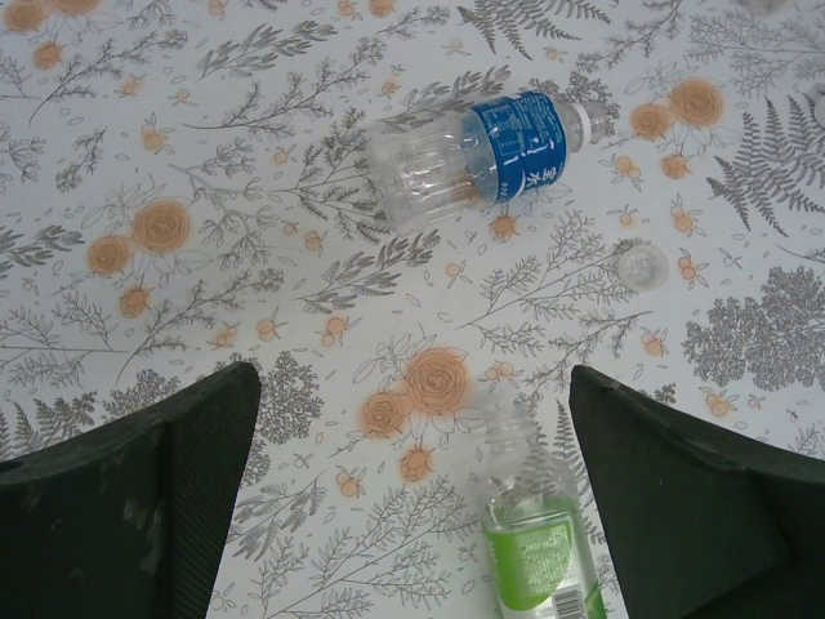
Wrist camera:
### Starting at the blue-labelled bottle @ (484, 151) in the picture, which horizontal direction leads away from the pale cap @ (641, 265), left or right?
left

### If the pale cap @ (641, 265) and the blue-labelled bottle @ (484, 151) were moved into a crowded drawer, which would need the larger clear patch, the pale cap @ (641, 265) or the blue-labelled bottle @ (484, 151)?
the blue-labelled bottle

### If a label said the blue-labelled bottle @ (484, 151) is longer than the pale cap @ (641, 265), would the label be inaccurate?
no

### If this photo were printed on thin paper and held up to a light, would the pale cap @ (641, 265) look to the left or right of the blue-labelled bottle @ (484, 151) when seen from the front?
right

